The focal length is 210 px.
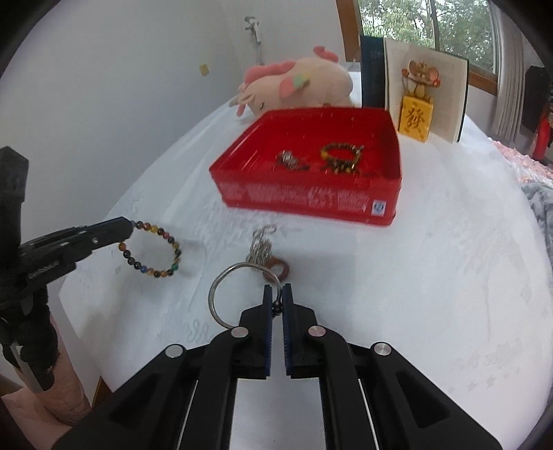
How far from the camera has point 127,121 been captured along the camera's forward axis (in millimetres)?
856

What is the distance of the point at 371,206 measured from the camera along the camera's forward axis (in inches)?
8.59

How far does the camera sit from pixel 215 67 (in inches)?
48.77

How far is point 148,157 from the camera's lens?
3.535 feet

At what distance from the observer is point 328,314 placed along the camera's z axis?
0.629 feet

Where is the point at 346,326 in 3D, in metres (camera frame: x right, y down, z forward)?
(0.066, 0.085, 0.179)

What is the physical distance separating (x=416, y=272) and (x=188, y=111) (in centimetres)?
157.5

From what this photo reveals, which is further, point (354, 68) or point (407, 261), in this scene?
point (354, 68)

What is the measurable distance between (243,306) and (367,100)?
1.460ft

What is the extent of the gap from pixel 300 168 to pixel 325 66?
30.2cm

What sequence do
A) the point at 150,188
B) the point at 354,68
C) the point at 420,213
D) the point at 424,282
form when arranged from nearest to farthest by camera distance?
the point at 424,282
the point at 420,213
the point at 150,188
the point at 354,68

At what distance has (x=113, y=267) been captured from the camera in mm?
318

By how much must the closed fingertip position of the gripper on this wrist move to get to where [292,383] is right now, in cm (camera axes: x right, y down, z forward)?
(1.4, 9.6, 2.9)

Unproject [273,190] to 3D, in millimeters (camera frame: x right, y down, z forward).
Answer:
(-3, -56, 259)

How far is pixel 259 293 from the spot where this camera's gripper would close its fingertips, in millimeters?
100

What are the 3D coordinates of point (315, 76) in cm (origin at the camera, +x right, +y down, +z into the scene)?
(9.2, -37.1, 38.5)

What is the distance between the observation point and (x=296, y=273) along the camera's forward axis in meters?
0.23

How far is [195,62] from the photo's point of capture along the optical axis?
3.529 ft

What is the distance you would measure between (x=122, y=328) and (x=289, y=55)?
6.577 ft

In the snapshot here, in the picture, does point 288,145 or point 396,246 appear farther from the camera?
point 288,145

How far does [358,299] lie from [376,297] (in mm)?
19

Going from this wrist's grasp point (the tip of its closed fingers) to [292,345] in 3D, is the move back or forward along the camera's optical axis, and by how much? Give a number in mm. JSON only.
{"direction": "back", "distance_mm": 54}

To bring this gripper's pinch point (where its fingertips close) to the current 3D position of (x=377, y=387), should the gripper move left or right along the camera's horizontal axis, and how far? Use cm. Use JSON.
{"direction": "right", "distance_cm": 3.4}

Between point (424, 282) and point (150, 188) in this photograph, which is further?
point (150, 188)

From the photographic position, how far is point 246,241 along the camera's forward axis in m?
0.27

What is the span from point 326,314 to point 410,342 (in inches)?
3.58

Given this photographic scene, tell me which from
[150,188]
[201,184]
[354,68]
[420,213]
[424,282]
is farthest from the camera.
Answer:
[354,68]
